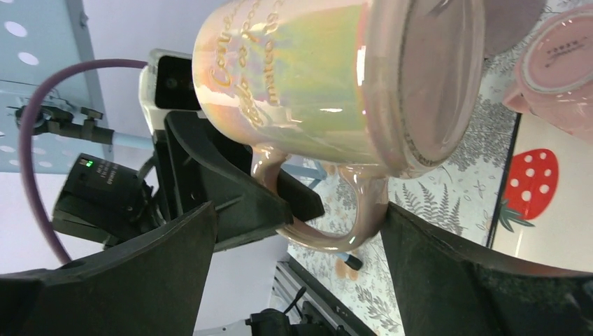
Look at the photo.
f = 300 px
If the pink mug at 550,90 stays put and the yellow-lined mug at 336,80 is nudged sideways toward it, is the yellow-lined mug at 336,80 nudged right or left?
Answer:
right
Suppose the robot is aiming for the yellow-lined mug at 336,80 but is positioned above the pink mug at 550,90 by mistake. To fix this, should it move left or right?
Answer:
left
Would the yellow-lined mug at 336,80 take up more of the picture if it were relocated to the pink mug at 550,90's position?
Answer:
no
